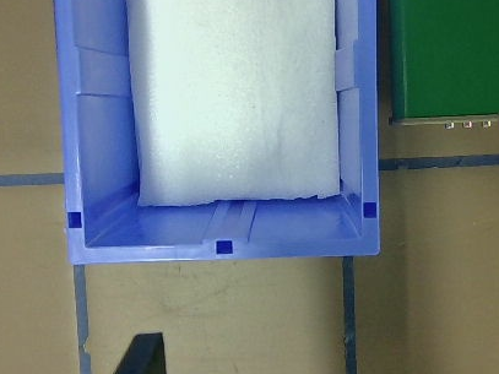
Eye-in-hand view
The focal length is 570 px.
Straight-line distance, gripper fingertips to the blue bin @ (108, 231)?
Roughly 27.9 cm.
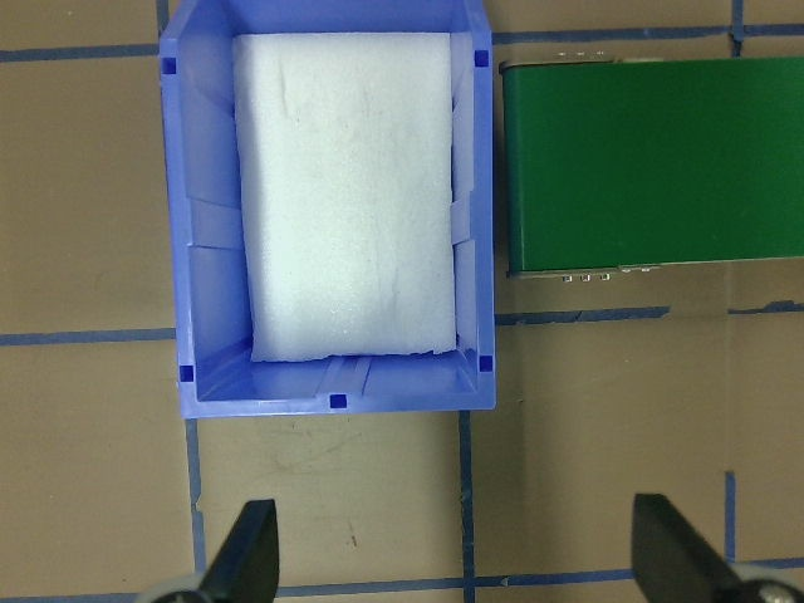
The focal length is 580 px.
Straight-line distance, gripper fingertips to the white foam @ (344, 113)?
Roughly 37.3 cm.
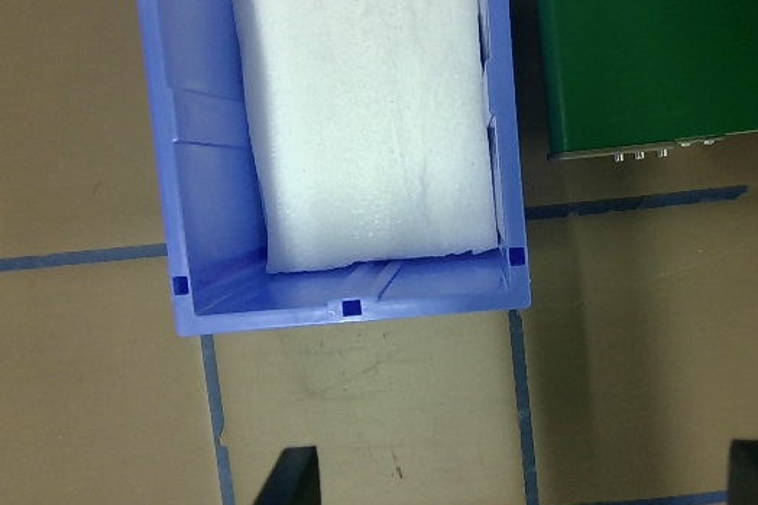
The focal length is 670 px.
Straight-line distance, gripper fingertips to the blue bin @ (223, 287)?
Roughly 30.8 cm.
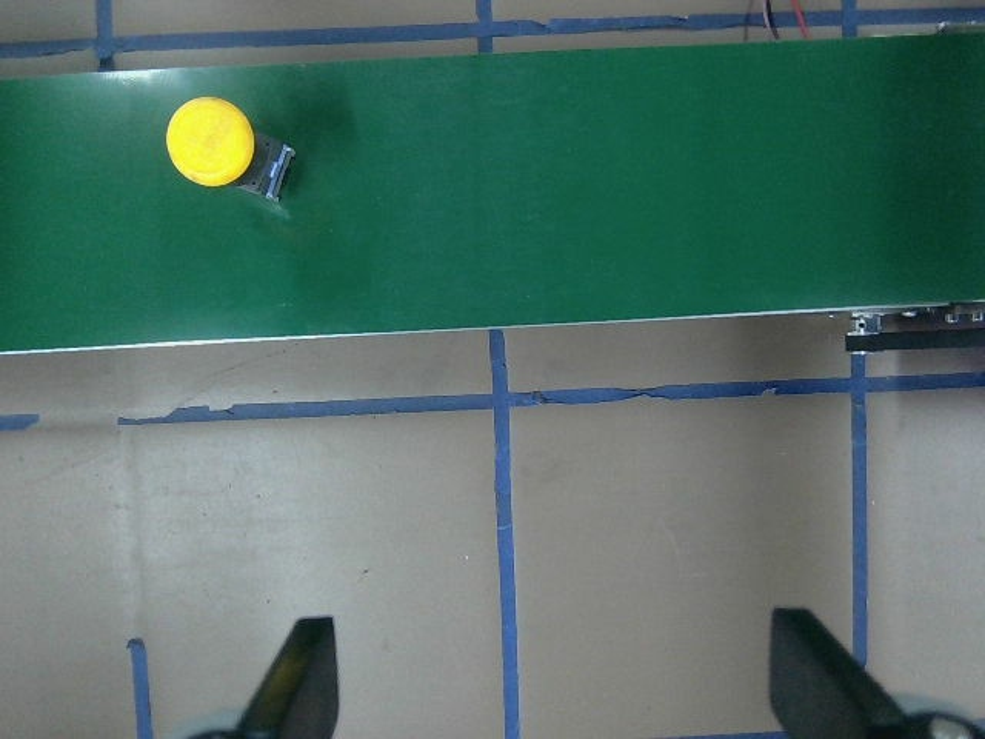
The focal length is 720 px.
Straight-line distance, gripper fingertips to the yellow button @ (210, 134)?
Roughly 30.4 cm.
